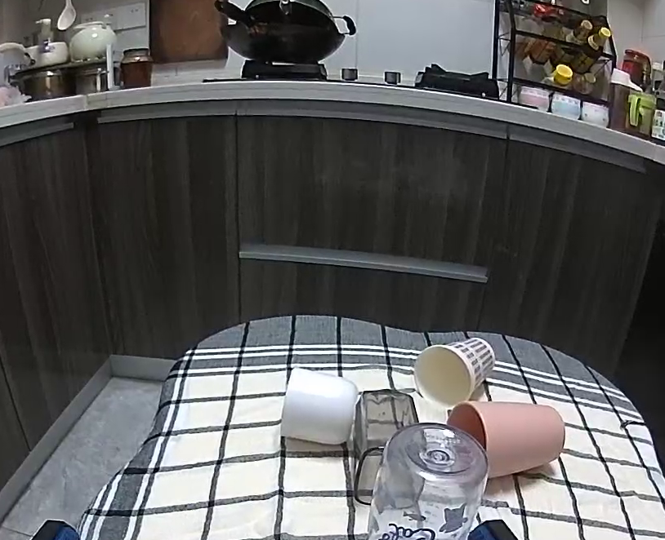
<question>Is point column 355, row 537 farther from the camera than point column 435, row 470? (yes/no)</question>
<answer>Yes.</answer>
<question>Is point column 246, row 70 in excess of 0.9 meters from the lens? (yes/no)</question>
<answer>Yes.</answer>
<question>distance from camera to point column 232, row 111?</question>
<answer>Approximately 1.079 meters.</answer>
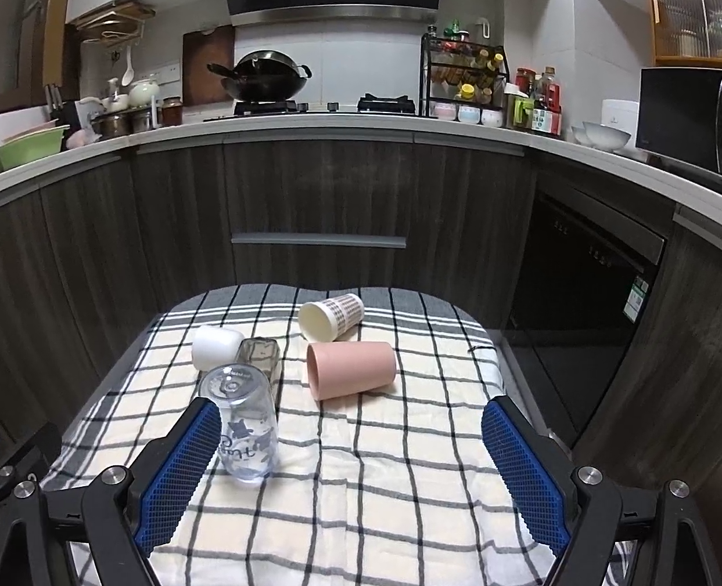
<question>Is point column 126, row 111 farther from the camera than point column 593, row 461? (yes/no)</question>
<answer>Yes.</answer>
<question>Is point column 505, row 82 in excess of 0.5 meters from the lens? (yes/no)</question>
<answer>Yes.</answer>
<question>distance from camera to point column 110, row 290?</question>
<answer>Approximately 0.995 meters.</answer>
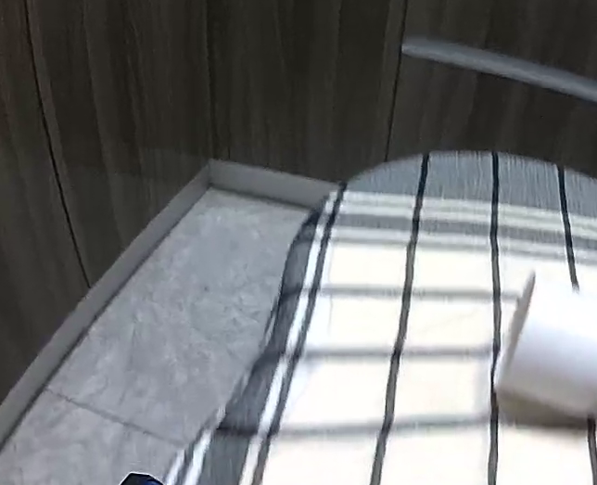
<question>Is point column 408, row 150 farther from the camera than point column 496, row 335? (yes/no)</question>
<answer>Yes.</answer>
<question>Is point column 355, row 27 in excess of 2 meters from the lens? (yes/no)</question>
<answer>No.</answer>
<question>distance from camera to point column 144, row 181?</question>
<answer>Approximately 1.026 meters.</answer>
